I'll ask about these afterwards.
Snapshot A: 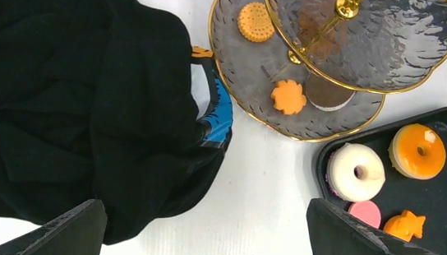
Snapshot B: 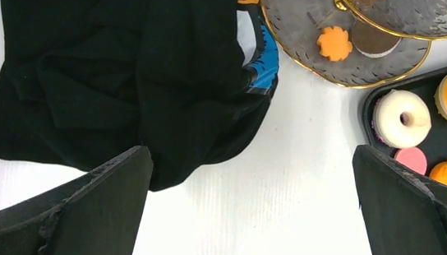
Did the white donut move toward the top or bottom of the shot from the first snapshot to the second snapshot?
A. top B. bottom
A.
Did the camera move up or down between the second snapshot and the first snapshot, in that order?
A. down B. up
B.
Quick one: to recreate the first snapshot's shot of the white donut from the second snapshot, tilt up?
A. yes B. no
A.
